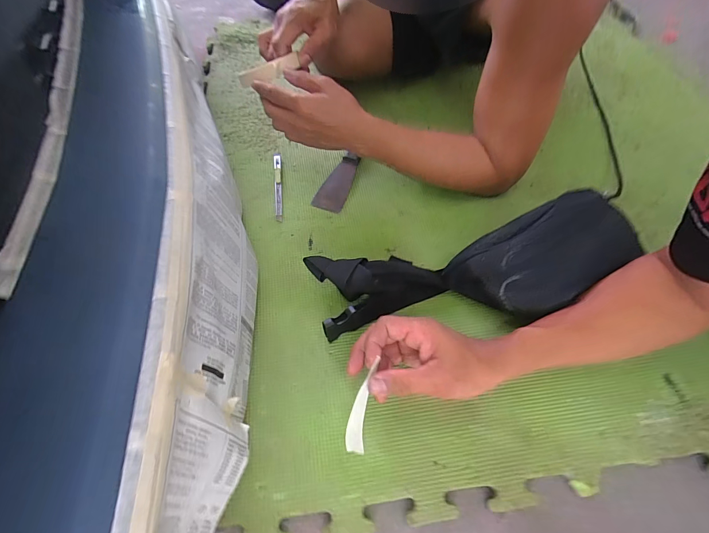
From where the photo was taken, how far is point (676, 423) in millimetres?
373

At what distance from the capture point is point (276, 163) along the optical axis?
1.853ft

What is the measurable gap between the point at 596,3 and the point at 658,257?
0.904ft

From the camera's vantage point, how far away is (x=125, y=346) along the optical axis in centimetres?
21.5

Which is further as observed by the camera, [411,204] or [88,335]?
[411,204]

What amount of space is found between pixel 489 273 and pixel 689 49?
3.266 ft

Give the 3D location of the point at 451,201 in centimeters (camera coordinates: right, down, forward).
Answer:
(15.1, -10.1, 53.5)

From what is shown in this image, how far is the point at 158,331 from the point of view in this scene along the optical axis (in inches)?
8.96

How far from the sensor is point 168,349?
0.744 feet

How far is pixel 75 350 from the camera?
7.94 inches

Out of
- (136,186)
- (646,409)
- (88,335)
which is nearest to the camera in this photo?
(88,335)

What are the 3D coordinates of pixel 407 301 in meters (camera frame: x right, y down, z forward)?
(0.067, 0.045, 0.435)

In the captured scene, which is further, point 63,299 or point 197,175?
point 197,175

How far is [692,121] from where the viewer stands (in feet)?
2.119

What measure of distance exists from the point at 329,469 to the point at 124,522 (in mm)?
207

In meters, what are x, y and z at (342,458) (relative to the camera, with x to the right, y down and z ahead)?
(-0.012, 0.193, 0.348)

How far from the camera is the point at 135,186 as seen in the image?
0.277 metres

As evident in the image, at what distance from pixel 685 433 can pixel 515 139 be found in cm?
38.4

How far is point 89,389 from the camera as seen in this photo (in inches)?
7.82

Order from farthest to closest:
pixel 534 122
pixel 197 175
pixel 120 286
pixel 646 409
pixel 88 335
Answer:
pixel 534 122
pixel 646 409
pixel 197 175
pixel 120 286
pixel 88 335

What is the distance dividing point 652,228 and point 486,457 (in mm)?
430

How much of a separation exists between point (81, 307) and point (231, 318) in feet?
0.460

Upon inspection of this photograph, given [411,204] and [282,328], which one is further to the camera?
[411,204]
